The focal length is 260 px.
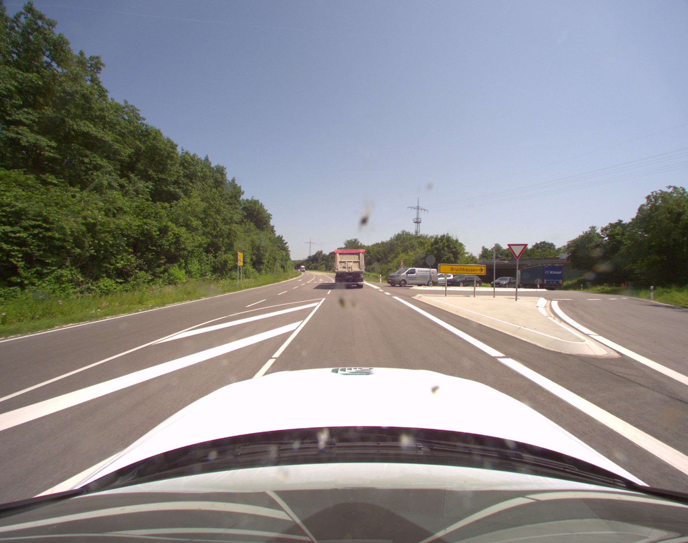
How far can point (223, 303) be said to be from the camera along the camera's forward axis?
520 inches

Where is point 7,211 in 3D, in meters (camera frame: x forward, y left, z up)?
(10.09, 13.38, 2.26)

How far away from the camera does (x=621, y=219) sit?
4847 centimetres

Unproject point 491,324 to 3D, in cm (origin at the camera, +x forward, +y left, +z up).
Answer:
(699, -388, -146)

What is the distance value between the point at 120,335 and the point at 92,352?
152 cm

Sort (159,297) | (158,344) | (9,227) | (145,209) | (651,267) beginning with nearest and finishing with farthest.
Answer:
(158,344) → (9,227) → (159,297) → (145,209) → (651,267)

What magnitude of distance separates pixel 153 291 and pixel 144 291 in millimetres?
2901

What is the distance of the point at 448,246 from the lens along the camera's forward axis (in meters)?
41.0

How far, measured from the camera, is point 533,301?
1211cm

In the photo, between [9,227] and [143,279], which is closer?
[9,227]

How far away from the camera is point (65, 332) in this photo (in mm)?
6991

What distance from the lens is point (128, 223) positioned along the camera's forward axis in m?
15.0

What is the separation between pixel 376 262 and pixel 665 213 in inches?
1916

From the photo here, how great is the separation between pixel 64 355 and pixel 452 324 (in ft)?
28.5

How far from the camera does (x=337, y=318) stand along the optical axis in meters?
8.35

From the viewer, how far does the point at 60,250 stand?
12708 mm

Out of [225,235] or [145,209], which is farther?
[225,235]

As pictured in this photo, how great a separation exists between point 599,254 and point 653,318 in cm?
5748

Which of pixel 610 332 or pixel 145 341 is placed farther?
pixel 610 332

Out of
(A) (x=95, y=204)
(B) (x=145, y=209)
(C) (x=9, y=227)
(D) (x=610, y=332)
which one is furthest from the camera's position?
(B) (x=145, y=209)

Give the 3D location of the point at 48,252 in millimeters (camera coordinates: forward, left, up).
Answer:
(12333, 14406, 837)

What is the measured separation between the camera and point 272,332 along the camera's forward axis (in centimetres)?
654

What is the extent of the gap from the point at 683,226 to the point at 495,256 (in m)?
26.7
